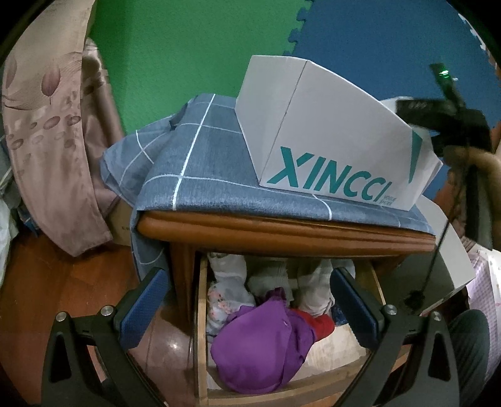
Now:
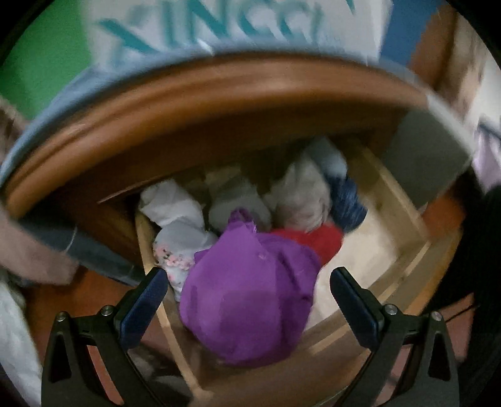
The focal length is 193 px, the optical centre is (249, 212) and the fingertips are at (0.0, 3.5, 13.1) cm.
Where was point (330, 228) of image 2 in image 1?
[328, 318]
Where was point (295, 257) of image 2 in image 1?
[302, 330]
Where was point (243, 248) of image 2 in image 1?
[275, 314]
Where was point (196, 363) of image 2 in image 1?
[210, 383]
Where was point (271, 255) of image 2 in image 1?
[290, 324]
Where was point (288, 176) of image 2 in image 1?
[314, 275]
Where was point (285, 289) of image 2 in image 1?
[290, 348]
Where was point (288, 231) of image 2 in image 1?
[302, 311]
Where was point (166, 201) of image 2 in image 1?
[230, 261]
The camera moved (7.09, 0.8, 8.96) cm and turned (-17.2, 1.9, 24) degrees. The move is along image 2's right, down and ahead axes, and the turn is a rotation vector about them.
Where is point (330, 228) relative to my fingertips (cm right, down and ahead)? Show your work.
Match in image 1: (328, 318)
Lens distortion: too large to triangulate
Depth ≈ 22.4 cm
Right of the camera ≈ 10.1 cm
Down from the camera ≈ 1.9 cm
From the fingertips = (right, down, depth) − fingertips = (10.1, 1.9, 22.4) − (0.0, 3.5, 13.1) = (10.1, -1.6, 9.3) cm
Between the fingers? no
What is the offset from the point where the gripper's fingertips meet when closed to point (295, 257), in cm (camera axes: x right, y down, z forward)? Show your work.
Match in image 1: (302, 330)
Lens distortion: too large to triangulate
Depth ≈ 17.0 cm
Right of the camera ≈ 4.3 cm
Down from the camera ≈ 4.1 cm
From the fingertips = (right, down, depth) − fingertips = (4.3, 4.1, 17.0) − (0.0, 3.5, 13.1) = (4.3, 0.6, 3.9) cm
Between the fingers? no
